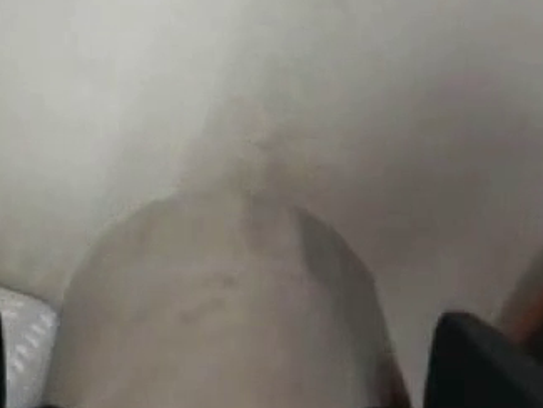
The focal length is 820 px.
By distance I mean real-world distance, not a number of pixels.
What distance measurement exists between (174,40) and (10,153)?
5.2cm

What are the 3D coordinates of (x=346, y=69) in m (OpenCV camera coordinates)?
(0.018, -0.033, 0.204)

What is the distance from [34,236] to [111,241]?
0.021m

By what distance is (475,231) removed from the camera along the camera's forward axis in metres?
0.211

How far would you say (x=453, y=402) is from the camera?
11.1 cm

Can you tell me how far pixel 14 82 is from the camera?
205mm

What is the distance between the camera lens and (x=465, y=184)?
0.209 meters

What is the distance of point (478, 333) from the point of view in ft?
0.370

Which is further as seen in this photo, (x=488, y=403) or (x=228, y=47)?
(x=228, y=47)

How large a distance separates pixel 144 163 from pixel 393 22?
0.232 ft

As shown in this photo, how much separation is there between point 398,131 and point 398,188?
0.047 feet

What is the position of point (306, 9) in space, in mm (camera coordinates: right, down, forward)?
(9, -48, 201)

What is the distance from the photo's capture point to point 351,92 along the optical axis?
20.5cm

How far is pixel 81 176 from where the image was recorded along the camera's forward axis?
21.0 cm

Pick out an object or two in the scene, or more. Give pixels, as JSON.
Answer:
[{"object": "steel cup", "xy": [221, 325]}]

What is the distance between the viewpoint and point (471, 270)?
8.40 inches

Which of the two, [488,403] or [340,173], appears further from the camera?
[340,173]

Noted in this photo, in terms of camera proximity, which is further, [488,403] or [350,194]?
[350,194]
